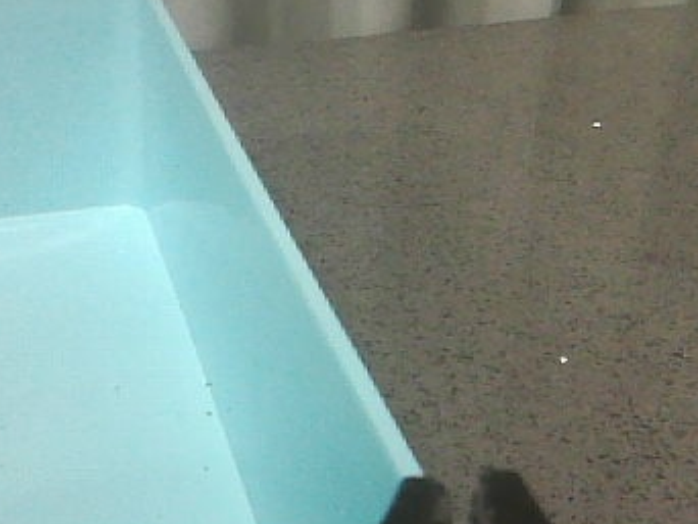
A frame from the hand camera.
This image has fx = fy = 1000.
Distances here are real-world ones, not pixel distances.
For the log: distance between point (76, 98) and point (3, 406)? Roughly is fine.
0.13m.
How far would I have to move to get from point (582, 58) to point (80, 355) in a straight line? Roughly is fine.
0.43m.
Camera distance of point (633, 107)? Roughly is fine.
0.60m.
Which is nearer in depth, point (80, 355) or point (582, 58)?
Point (80, 355).
